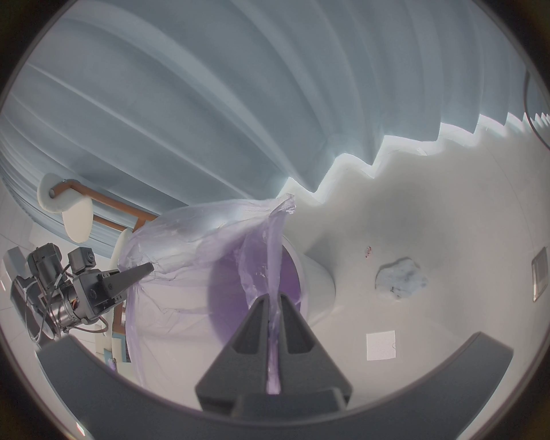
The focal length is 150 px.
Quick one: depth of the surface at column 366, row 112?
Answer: 25.8 cm
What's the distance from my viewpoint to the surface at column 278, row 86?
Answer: 24.6 cm
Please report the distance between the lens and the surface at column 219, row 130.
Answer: 34.7 cm
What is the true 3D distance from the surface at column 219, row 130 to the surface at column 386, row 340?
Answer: 65.7 cm
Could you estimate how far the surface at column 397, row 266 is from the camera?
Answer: 27.0 cm
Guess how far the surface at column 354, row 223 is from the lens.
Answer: 39.2 cm
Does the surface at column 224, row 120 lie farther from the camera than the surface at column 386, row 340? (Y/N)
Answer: Y
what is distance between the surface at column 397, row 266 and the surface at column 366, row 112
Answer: 35.8 cm
